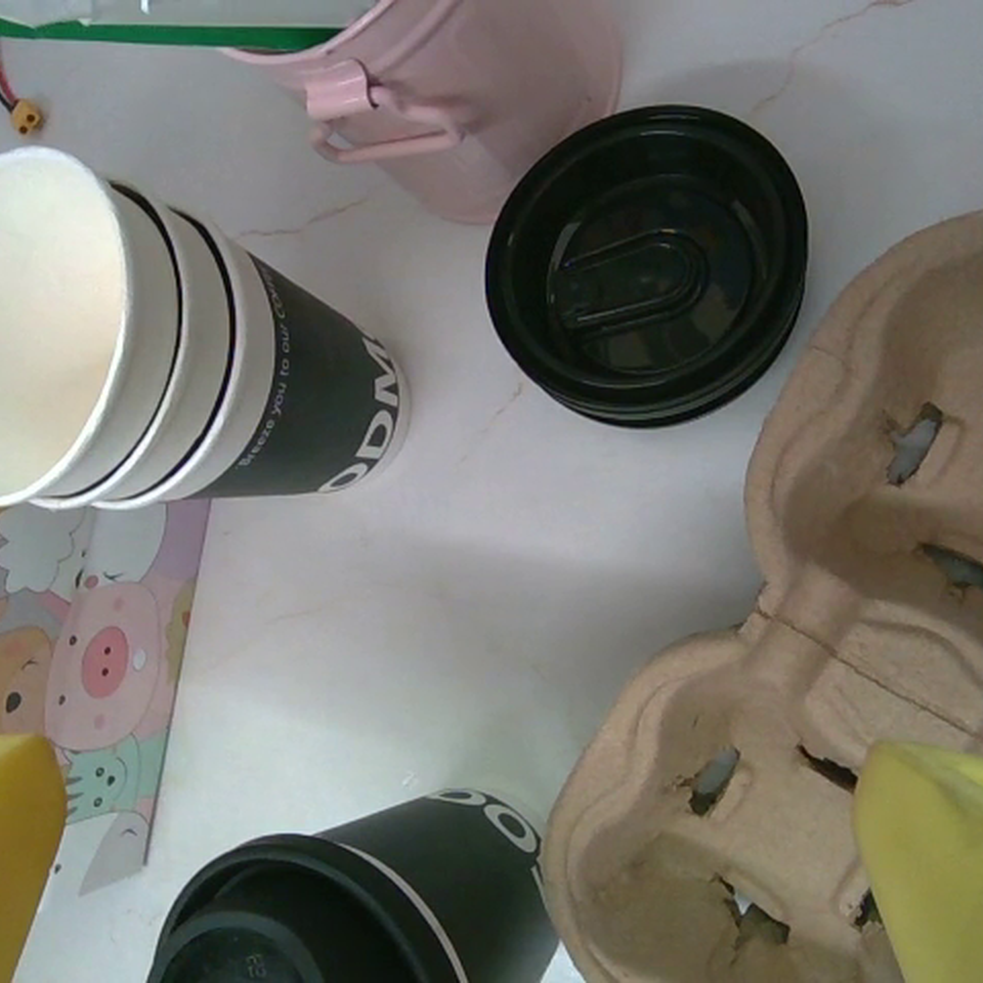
In image coordinates where y increases downward, which object has the smaller y value: the brown cardboard carrier or the black lid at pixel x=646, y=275?
(1) the brown cardboard carrier (2) the black lid
(2) the black lid
If a robot used the black lid's position as its estimate of where the brown cardboard carrier is, which way would that estimate be off in the image, left or right?
(1) left (2) right
(1) left
With image rows numbered from the top starting at zero, is the row number of the brown cardboard carrier larger than that of the black lid?
(1) yes (2) no
(1) yes
From the camera's view, which way should the brown cardboard carrier not be slid if it is meant to get closer to the black lid sideways: left or right?
(1) left (2) right
(2) right
